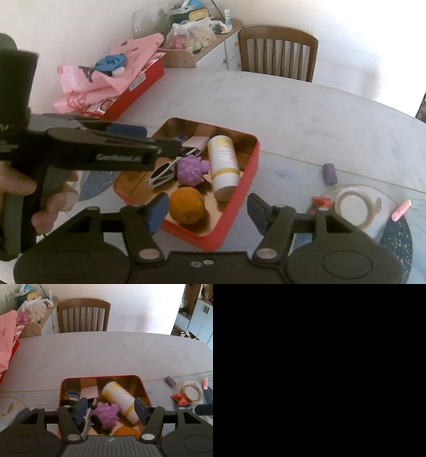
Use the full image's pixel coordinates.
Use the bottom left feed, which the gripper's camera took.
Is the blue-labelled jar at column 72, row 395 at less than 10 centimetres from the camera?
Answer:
Nope.
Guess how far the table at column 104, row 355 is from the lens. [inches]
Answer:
Looks like 17.4 inches.
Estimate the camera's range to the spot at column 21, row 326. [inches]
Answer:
About 13.7 inches from the camera.
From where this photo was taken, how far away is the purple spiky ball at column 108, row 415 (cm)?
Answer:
Looks like 22.8 centimetres.
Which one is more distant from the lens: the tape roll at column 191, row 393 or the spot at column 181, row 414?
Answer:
The tape roll at column 191, row 393 is the farther one.
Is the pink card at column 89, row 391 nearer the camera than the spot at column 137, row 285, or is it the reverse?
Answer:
The pink card at column 89, row 391 is closer.
